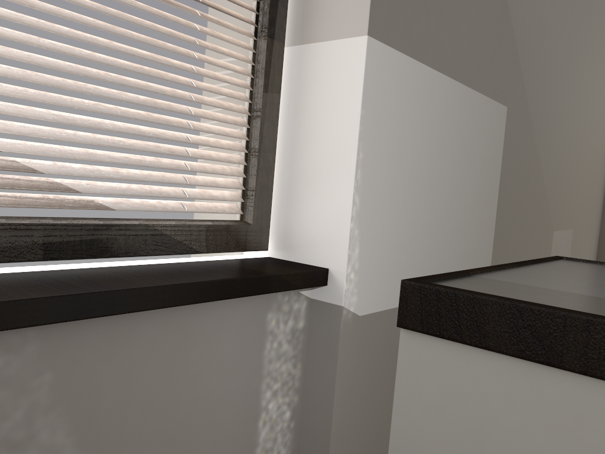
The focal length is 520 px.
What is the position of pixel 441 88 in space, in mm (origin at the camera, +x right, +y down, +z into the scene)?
(459, -457, 1729)

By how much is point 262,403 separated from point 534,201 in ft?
6.25

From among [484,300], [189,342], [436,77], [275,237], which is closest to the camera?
[484,300]

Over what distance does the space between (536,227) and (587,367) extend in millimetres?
2476

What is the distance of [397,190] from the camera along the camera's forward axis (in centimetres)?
158

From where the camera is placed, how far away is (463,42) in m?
1.82

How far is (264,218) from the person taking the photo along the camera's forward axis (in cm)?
153

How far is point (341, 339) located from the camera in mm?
1431

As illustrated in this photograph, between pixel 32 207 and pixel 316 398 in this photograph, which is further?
pixel 316 398

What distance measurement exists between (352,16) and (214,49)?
1.24 ft

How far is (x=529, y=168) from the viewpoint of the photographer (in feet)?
8.33

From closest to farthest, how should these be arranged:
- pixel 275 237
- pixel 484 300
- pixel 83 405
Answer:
pixel 484 300, pixel 83 405, pixel 275 237

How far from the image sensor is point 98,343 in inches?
39.1

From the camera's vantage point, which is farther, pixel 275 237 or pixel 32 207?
pixel 275 237

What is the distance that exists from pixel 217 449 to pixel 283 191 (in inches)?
28.4

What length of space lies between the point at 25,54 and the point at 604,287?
108 centimetres

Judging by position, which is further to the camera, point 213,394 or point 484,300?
point 213,394

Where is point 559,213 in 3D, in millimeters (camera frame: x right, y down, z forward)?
(1505, -78, 3065)

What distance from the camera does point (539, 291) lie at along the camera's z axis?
61 cm

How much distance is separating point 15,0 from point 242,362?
0.91 metres

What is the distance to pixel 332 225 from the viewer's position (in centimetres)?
144

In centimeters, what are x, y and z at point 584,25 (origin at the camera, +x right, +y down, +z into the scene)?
(163, -117, 303)

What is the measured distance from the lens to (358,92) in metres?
1.39
